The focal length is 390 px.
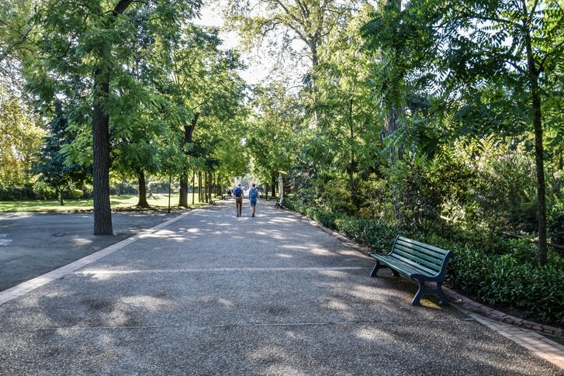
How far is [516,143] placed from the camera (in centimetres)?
788

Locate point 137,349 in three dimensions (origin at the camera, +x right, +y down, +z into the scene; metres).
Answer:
(-1.51, 1.68, 4.16)

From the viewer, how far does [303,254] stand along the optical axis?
387 inches

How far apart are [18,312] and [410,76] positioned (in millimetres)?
6576

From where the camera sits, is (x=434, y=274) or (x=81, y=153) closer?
(x=434, y=274)

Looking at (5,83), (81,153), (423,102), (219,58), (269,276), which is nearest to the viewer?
(269,276)

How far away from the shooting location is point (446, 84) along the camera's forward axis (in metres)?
5.60

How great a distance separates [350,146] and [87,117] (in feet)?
30.3

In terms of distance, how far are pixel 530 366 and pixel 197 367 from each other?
3.17 meters

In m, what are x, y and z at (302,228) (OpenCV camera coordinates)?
(0.84, 1.61, 15.83)

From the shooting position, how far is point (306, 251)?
1029 centimetres

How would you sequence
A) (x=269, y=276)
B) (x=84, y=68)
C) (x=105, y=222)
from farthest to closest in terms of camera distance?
(x=105, y=222), (x=84, y=68), (x=269, y=276)

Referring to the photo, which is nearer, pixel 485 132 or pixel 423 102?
pixel 485 132

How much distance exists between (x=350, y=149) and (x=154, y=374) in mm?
11028

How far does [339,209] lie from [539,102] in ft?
37.7

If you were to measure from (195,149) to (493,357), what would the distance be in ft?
90.4

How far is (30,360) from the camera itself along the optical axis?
3.93 metres

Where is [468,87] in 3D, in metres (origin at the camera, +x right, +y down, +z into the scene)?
(2.63, -1.43, 5.52)

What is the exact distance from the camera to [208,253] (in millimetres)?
9966

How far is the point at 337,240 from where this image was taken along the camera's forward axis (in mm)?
12224

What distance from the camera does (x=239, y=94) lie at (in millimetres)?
30772

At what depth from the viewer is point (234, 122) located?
35.0m

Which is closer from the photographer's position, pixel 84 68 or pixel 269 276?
pixel 269 276
